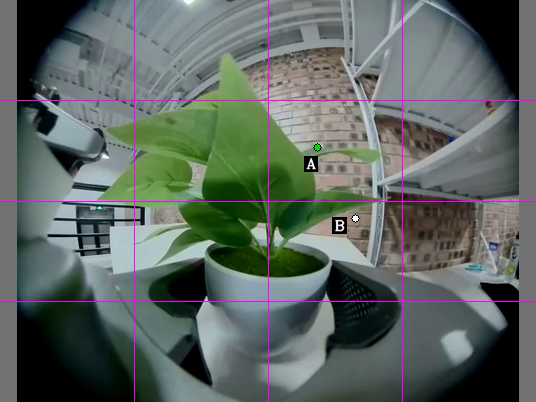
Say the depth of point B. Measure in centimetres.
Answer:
Approx. 46.6 cm
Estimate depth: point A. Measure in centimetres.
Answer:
Approx. 55.1 cm
